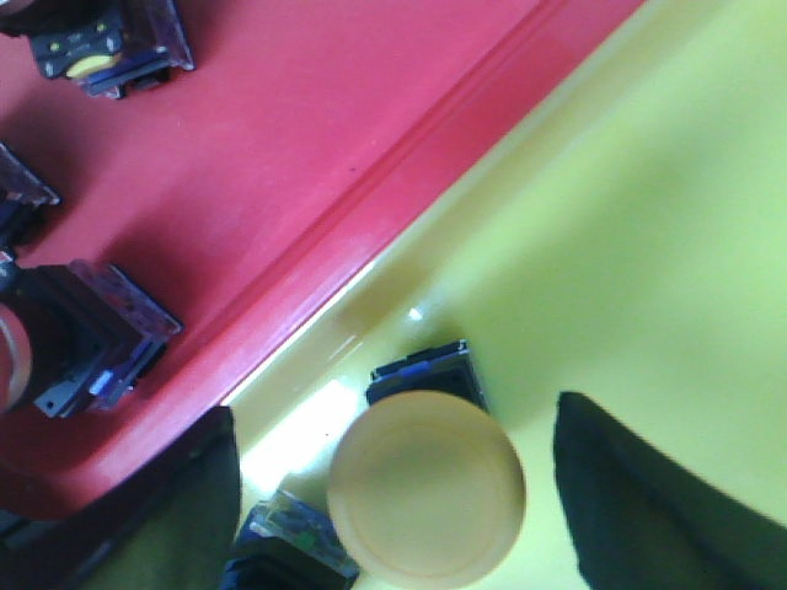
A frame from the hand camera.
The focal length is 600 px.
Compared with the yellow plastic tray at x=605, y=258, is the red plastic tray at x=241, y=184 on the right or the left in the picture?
left
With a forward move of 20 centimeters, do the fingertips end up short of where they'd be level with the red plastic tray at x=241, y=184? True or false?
false
